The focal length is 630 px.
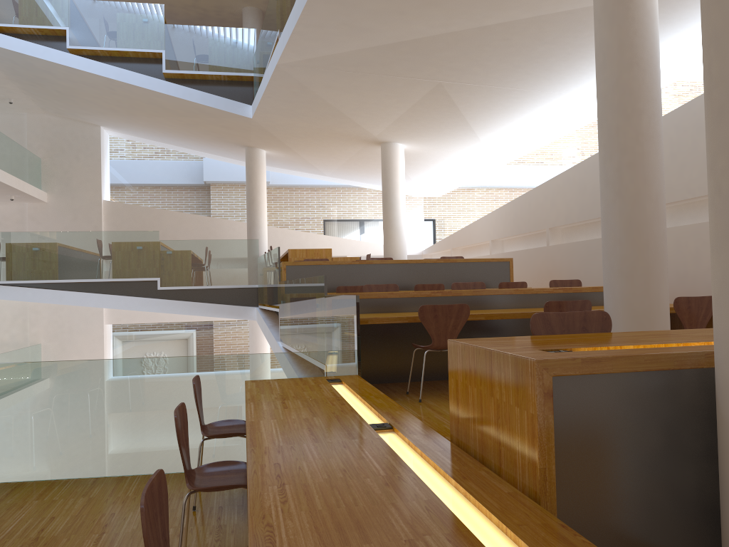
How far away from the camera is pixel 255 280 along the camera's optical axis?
34.8 ft

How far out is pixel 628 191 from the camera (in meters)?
4.33

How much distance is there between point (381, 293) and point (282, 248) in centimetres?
991

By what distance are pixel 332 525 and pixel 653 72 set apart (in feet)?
13.1

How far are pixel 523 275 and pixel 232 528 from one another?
7786mm

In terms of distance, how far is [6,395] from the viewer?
408 cm

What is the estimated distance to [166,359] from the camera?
4.20m

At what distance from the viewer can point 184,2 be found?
1329cm

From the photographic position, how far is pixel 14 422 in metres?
4.08

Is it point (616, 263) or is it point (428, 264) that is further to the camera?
point (428, 264)

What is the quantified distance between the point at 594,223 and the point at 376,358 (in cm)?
449

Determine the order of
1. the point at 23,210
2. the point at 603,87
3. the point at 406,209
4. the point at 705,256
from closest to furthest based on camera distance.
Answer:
the point at 603,87
the point at 705,256
the point at 23,210
the point at 406,209

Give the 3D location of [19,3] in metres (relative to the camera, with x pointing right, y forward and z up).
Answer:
(-5.49, 10.05, 4.29)

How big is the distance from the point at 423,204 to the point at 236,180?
4683 mm

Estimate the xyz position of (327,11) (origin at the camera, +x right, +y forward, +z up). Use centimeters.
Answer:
(-35, 587, 244)

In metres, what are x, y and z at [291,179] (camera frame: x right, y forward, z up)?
(-1.79, 15.48, 2.31)

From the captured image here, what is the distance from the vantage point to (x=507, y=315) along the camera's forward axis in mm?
4893

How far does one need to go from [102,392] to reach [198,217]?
11069 millimetres

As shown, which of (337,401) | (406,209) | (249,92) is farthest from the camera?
(406,209)

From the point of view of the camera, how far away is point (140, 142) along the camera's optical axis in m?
14.8

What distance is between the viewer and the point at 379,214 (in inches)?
625

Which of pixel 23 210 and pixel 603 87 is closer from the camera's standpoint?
pixel 603 87

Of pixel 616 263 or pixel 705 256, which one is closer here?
pixel 616 263
